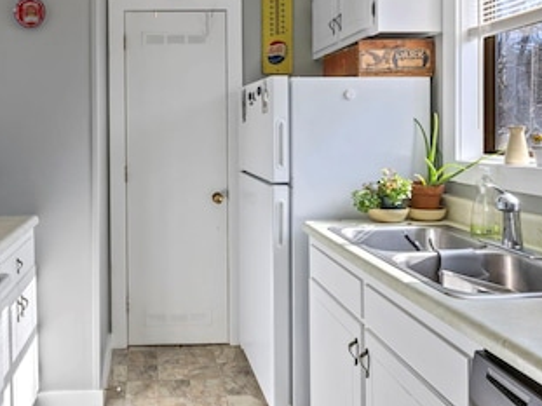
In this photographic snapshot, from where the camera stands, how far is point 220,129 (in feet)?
10.9

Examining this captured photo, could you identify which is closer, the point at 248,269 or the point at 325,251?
the point at 325,251

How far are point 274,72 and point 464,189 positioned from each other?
138cm

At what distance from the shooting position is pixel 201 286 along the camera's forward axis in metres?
3.44

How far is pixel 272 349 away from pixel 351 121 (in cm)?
110

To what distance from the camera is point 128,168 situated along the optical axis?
10.6 feet

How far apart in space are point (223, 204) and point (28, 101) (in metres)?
1.39

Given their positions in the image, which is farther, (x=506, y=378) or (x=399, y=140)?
(x=399, y=140)

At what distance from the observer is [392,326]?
1.68 metres

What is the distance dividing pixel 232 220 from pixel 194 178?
1.15 feet

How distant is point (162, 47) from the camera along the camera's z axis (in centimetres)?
319

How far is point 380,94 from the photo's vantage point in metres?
2.53

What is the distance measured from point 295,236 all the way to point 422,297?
1.10 metres

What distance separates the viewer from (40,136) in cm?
245

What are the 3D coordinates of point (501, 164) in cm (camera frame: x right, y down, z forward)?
(84, -16, 220)

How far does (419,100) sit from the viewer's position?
2584mm

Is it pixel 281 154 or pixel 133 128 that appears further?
pixel 133 128

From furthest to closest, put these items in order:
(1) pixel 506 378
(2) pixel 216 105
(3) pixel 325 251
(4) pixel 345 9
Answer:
(2) pixel 216 105 > (4) pixel 345 9 > (3) pixel 325 251 > (1) pixel 506 378

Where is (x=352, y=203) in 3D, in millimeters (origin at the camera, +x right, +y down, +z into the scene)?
(350, -11, 2555)

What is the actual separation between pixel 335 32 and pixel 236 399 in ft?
6.49

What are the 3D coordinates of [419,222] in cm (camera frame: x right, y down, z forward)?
(60, 7, 245)

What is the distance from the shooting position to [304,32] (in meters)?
3.38

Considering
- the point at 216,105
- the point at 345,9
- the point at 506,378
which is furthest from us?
the point at 216,105
